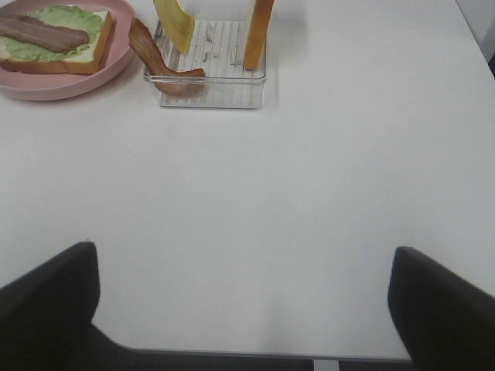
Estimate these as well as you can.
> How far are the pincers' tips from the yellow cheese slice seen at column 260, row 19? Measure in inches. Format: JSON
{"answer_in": 14.2}
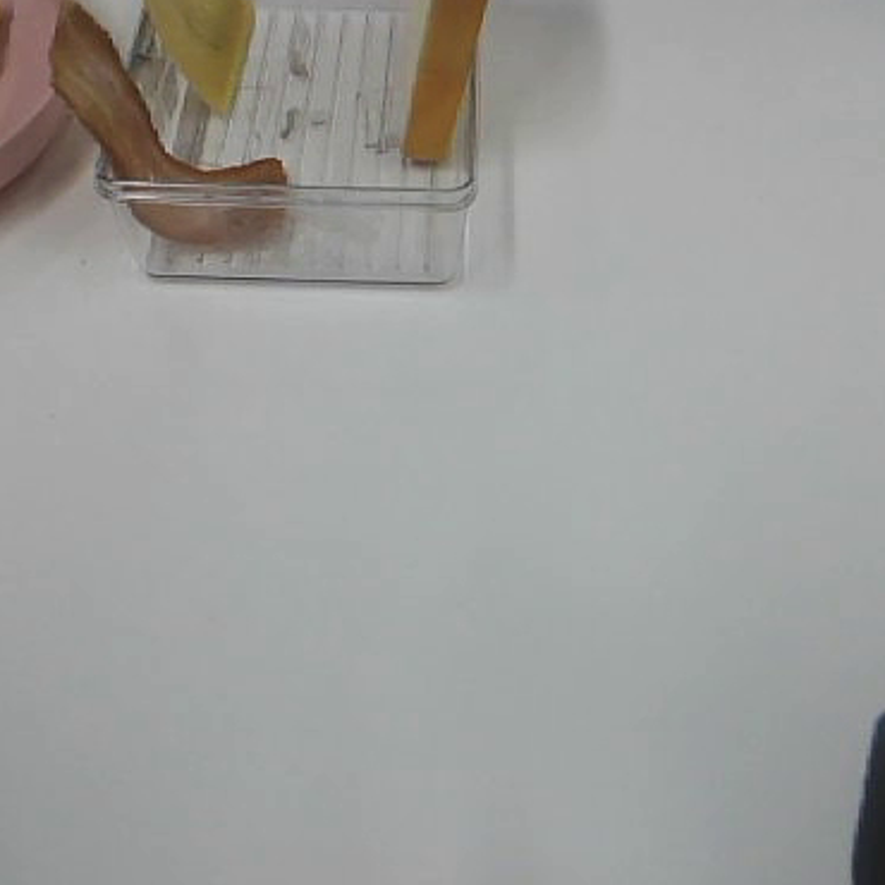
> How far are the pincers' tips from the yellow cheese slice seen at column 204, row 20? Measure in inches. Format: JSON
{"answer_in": 17.6}
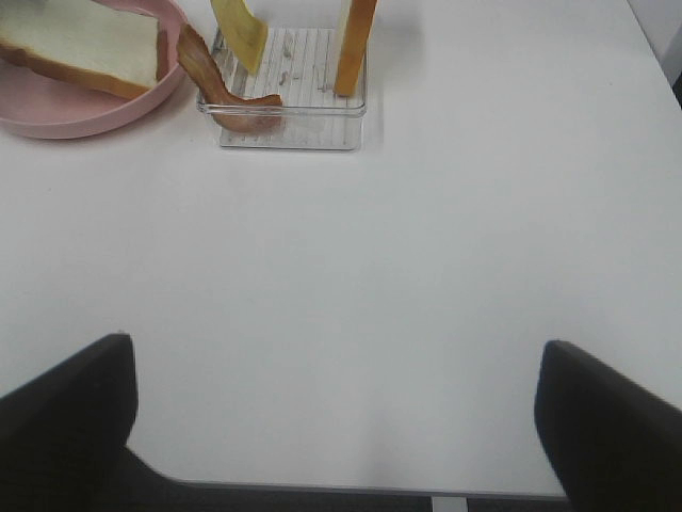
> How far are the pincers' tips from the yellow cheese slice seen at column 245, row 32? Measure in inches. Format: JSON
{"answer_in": 17.6}
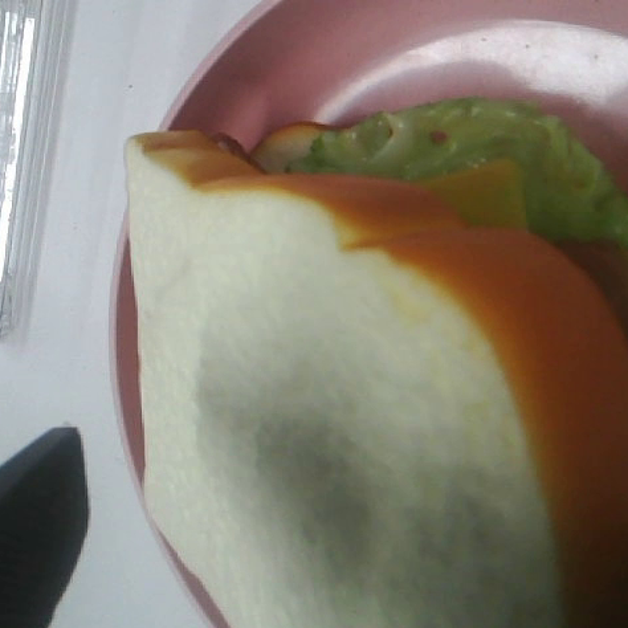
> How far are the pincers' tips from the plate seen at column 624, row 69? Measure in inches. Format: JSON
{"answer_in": 4.2}
